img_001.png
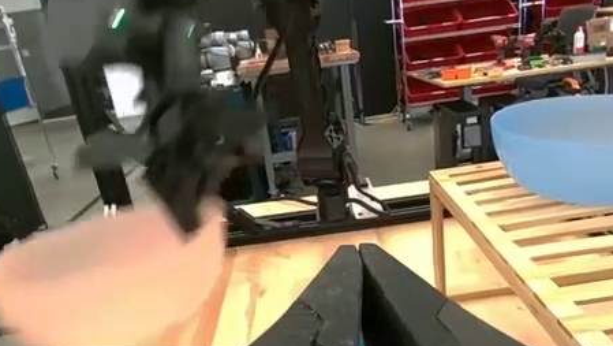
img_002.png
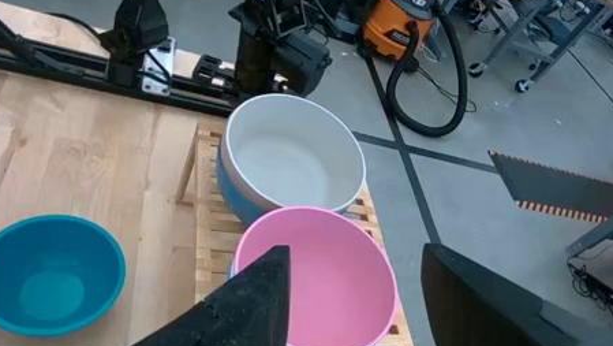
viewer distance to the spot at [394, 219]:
219.0 cm
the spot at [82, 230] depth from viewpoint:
55.7 cm
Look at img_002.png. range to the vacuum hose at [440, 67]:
353.8 cm
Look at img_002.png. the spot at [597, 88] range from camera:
494.5 cm
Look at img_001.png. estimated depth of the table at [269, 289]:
62.2 cm
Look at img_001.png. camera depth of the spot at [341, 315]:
6.8 cm
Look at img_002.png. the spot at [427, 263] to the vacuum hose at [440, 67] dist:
369.7 cm
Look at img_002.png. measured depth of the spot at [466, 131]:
305.9 cm
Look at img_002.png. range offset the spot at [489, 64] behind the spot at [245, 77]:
330.9 cm
